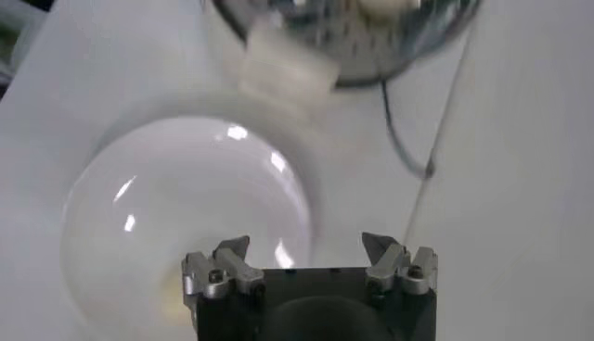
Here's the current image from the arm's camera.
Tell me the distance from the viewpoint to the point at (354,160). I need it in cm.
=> Close to 50 cm.
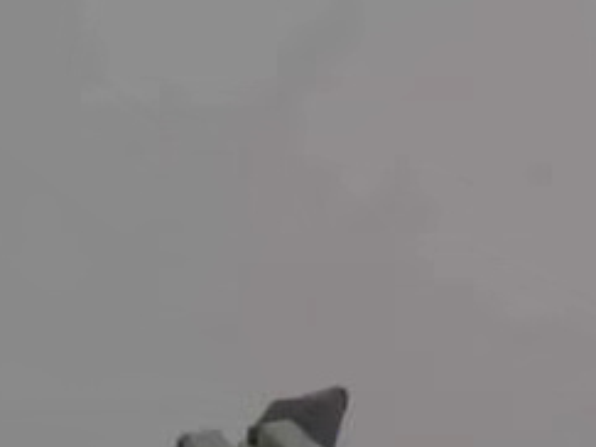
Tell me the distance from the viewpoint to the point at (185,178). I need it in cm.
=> Close to 48 cm.
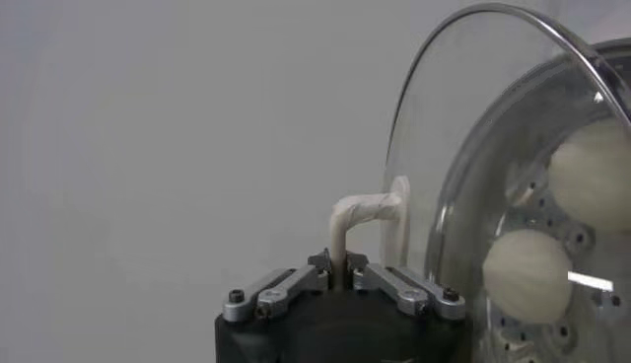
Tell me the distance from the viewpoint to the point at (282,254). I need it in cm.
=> Close to 50 cm.
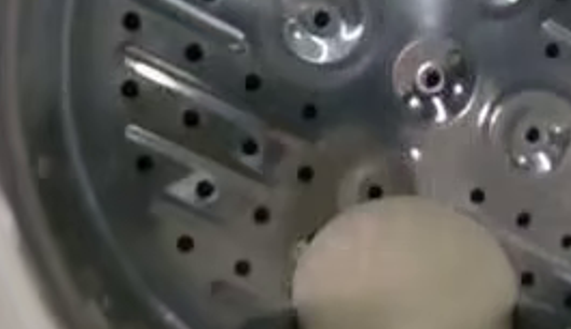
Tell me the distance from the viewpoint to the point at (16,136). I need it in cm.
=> Close to 21 cm.
